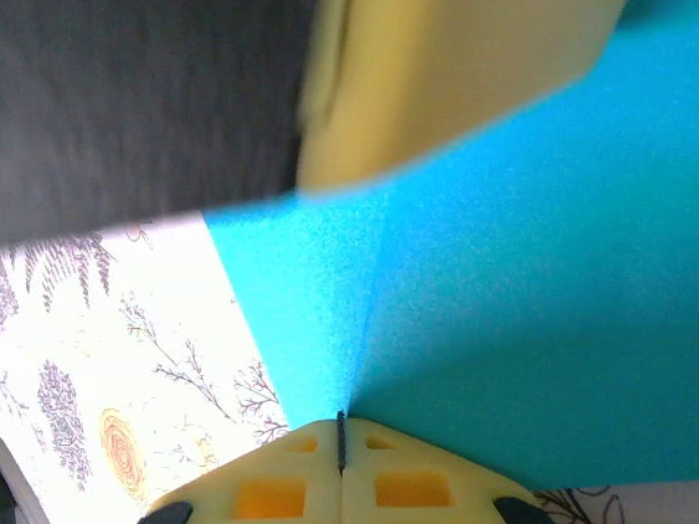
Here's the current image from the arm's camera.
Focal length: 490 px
How far into the scene is the surface at [638, 133], counting from the camera? 5.5 cm
What distance separates the surface at [211, 496] from the camera? 6.3 cm
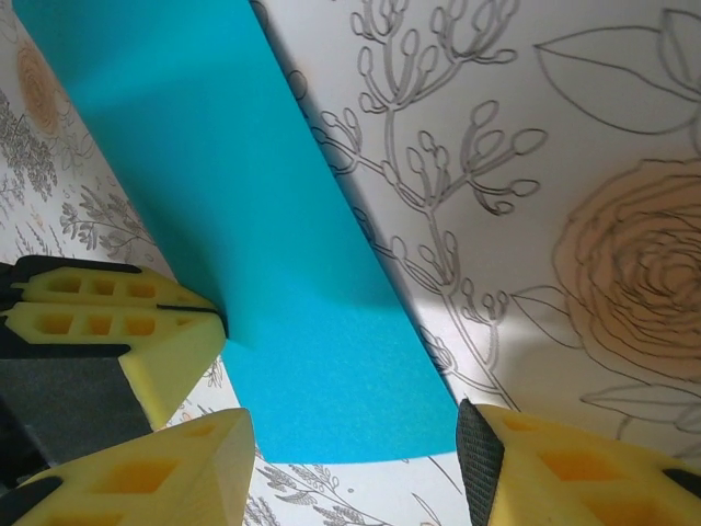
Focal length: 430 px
How far into the scene is the surface at [341, 274], counting from the camera? 11.6 cm
What distance separates the surface at [673, 319] from the camera? 7.2 cm
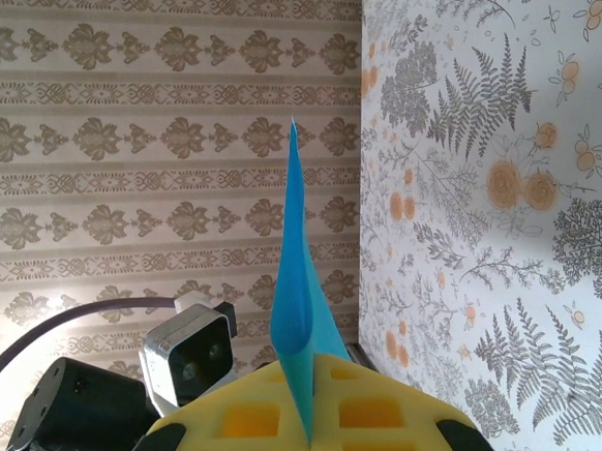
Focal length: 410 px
How far into the scene is the surface at [379, 330], counting from the camera? 63.4 cm
What distance separates the surface at [410, 297] from the camera? 51.7 cm
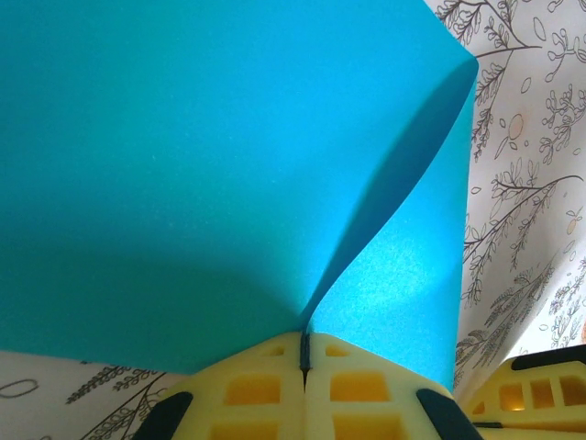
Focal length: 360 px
How far into the scene is the surface at [324, 421], counting from the camera? 5.5 cm
What distance separates the surface at [497, 402] from the camera? 14.4 cm
